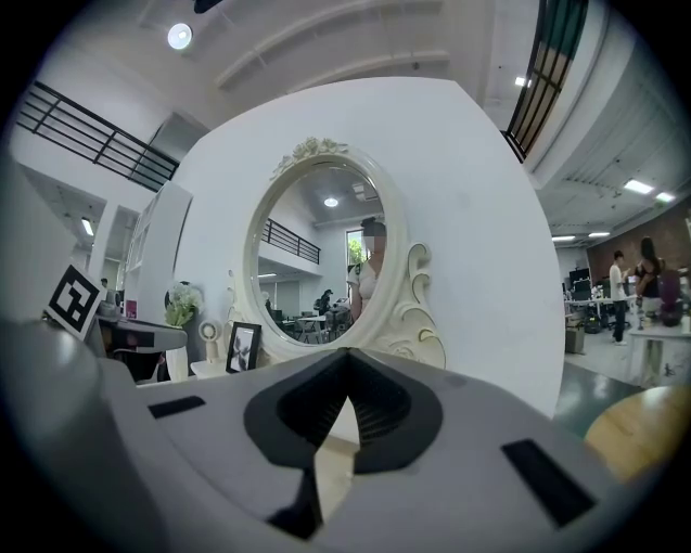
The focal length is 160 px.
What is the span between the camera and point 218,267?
0.570 metres

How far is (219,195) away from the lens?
0.699 meters

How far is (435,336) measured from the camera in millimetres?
283

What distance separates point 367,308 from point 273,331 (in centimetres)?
28.7

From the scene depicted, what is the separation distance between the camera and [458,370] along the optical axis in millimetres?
280

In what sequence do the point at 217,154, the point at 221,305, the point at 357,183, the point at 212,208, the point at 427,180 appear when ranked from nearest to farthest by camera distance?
the point at 427,180
the point at 357,183
the point at 221,305
the point at 212,208
the point at 217,154

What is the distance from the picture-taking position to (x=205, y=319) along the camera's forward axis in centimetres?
47.2

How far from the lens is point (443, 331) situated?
0.307 m

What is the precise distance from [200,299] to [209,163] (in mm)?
1285

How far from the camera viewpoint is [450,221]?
1.117ft

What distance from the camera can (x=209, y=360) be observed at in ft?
1.368

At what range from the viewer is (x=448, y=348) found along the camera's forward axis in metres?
0.297

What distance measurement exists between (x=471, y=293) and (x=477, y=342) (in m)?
0.107

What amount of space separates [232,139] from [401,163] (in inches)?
53.33

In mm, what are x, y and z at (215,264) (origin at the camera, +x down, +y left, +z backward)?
(-49, 550, -586)

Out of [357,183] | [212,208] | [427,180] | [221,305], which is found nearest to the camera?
[427,180]

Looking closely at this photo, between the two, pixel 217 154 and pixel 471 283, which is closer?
pixel 471 283

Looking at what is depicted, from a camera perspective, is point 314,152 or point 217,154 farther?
point 217,154

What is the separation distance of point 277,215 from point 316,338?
426mm

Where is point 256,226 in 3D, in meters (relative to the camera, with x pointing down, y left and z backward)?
(-0.180, 0.320, -0.532)

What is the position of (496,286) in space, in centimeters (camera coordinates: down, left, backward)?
(2.5, -33.3, -28.6)

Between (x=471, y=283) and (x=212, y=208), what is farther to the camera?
(x=212, y=208)

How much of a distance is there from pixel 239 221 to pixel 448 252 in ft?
2.331
